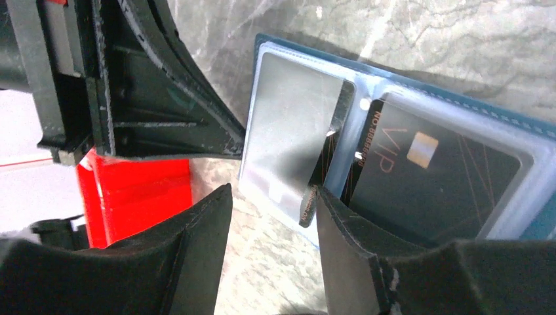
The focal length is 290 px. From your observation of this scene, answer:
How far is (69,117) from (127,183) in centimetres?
11.2

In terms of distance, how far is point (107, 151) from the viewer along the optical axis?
0.155 m

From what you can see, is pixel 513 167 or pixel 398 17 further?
pixel 398 17

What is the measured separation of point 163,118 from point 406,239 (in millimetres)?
136

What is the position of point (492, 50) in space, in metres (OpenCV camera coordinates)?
(0.070, -0.035, 0.094)

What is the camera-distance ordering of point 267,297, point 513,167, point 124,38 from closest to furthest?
point 513,167
point 124,38
point 267,297

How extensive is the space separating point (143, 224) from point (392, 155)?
22.8cm

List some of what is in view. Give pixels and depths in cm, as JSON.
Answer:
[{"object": "dark card", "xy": [321, 170], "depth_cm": 14.0}]

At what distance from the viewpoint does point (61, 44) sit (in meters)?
0.115

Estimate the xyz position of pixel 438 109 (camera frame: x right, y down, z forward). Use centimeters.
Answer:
(5.2, -1.6, 9.5)

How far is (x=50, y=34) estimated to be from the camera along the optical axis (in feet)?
0.367

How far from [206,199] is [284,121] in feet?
0.189

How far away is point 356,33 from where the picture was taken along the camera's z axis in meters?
0.128

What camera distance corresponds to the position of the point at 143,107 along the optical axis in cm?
15.7

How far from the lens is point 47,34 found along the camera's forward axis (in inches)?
4.37

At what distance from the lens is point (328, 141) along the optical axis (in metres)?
0.134

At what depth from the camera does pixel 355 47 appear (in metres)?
0.130

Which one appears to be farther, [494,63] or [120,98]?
[120,98]
